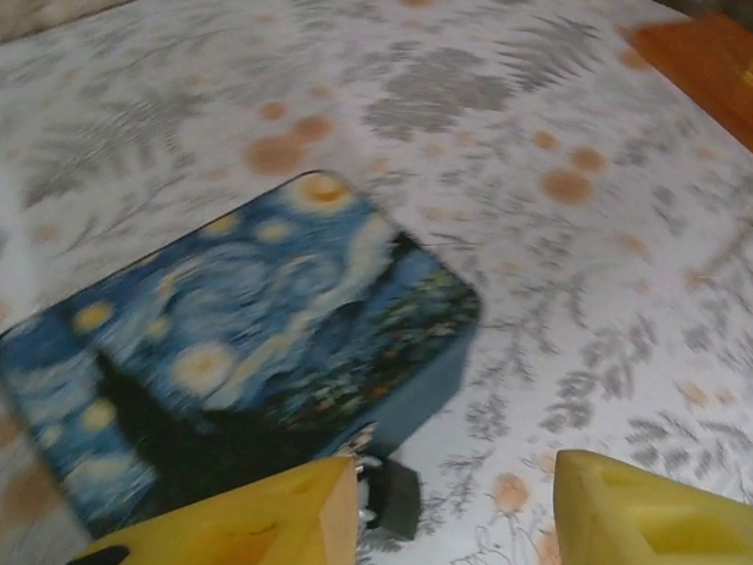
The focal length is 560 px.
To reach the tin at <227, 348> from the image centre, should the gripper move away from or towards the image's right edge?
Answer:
away from
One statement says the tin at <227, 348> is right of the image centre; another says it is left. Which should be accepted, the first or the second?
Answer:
the second
